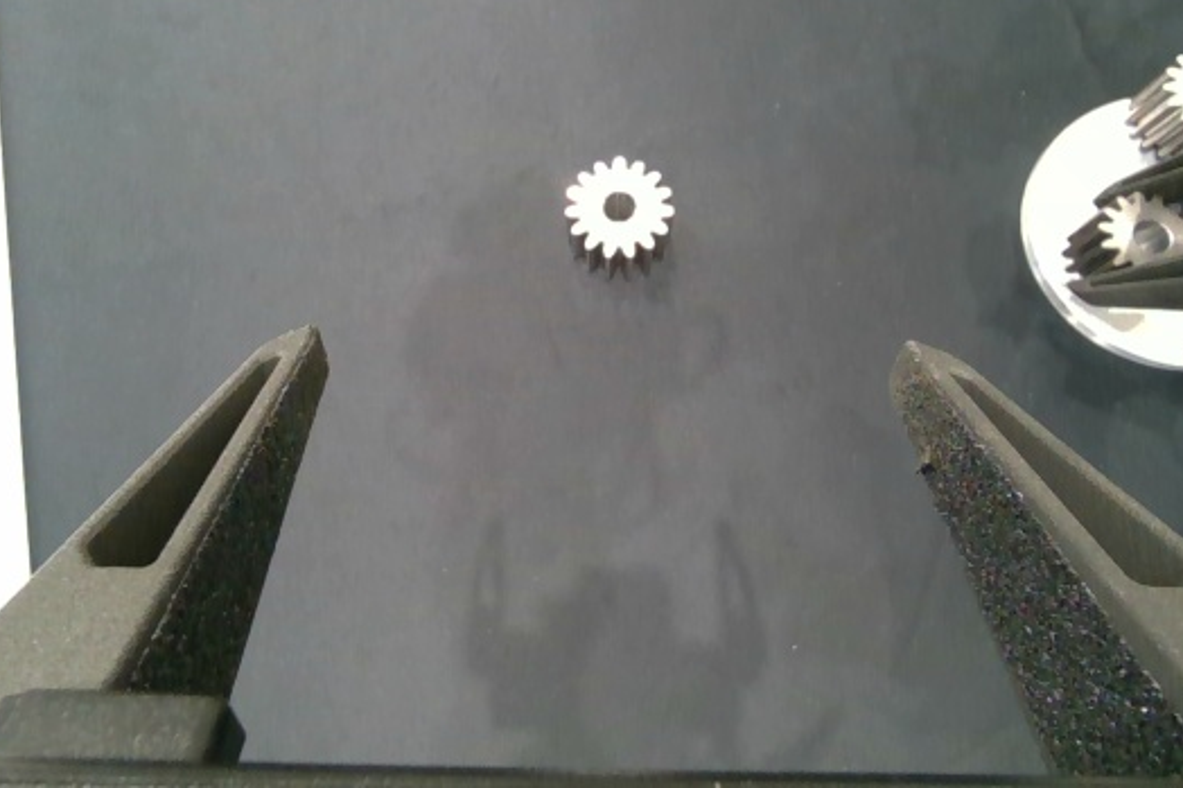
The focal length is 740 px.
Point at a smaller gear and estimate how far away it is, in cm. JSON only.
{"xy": [621, 213], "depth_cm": 36.1}
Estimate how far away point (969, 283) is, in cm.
36.0
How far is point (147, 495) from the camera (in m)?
0.09
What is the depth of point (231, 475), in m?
0.09
